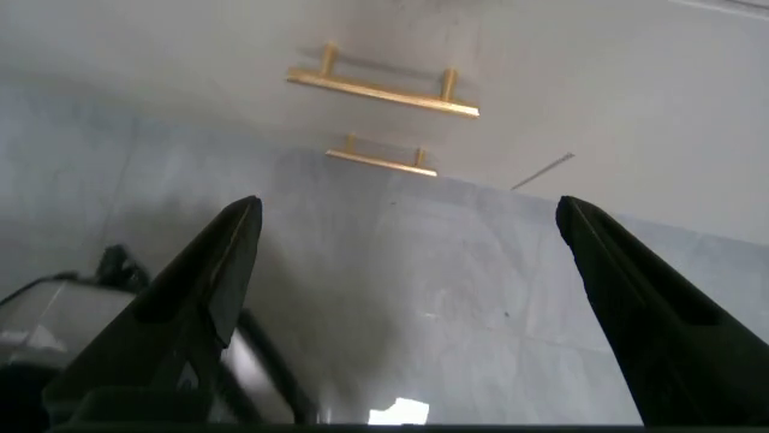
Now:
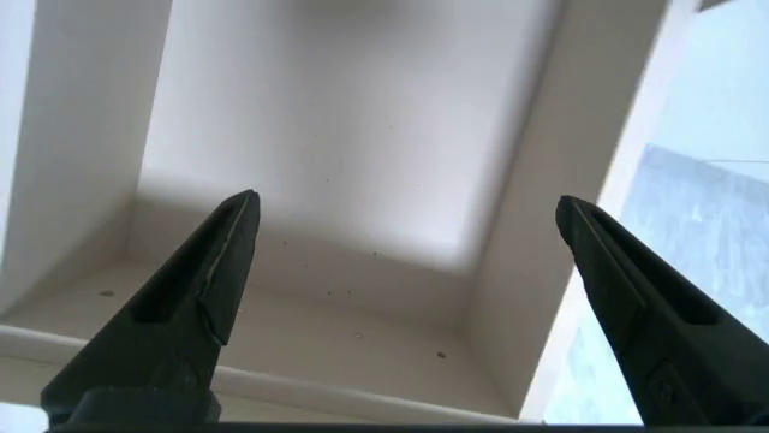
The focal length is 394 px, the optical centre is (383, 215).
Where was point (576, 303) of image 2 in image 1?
hidden
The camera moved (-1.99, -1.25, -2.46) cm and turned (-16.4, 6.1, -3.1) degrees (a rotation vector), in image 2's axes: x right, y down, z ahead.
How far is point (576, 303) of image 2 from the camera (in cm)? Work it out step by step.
Same point in image 1: hidden, so can't triangulate
Depth ≈ 25.0 cm
